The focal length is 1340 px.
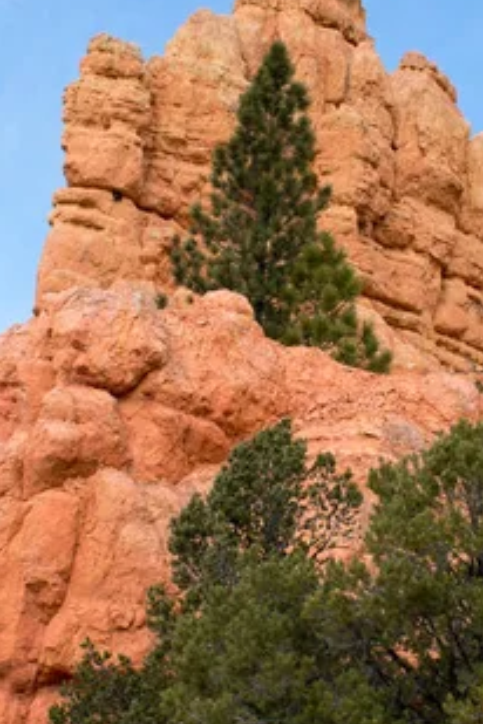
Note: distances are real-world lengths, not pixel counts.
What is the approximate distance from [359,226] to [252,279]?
16143 mm

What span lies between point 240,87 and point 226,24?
128 inches

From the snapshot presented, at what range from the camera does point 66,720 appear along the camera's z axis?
1351 cm

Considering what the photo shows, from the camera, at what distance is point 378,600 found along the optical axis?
10.5m

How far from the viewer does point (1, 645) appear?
1488 cm

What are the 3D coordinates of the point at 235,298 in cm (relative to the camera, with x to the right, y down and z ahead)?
(-8, -89, 1877)

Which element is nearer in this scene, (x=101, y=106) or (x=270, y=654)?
(x=270, y=654)

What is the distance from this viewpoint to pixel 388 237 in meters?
43.4

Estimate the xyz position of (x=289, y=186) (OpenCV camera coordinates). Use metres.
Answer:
(1.04, -3.80, 28.89)

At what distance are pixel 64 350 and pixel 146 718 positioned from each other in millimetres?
5140

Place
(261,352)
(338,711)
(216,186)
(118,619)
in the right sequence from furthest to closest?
(216,186)
(261,352)
(118,619)
(338,711)

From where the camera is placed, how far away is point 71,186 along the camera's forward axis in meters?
40.2

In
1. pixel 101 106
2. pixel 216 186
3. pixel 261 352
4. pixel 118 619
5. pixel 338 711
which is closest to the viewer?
pixel 338 711

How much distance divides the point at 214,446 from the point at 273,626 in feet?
20.4

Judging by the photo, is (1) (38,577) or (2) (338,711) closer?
(2) (338,711)

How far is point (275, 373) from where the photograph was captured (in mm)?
17263

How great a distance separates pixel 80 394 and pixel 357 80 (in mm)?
30791

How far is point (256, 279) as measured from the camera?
26.9 meters

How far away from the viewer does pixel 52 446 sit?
15434mm

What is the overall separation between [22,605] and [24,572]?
14.2 inches

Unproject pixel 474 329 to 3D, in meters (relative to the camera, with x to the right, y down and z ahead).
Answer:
(7.88, -1.11, 45.08)

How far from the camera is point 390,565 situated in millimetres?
10336
